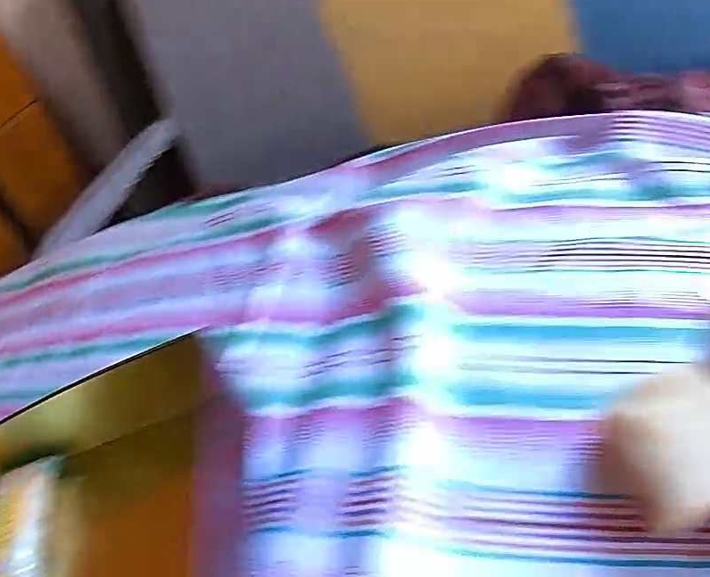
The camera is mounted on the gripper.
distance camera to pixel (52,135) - 129.0 centimeters
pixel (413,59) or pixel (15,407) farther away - Pixel (413,59)
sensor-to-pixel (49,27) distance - 116.8 centimeters
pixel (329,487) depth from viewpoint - 24.1 centimeters
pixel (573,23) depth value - 74.2 centimeters
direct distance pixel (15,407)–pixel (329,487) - 32.7 centimeters
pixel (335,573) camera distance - 20.2 centimeters
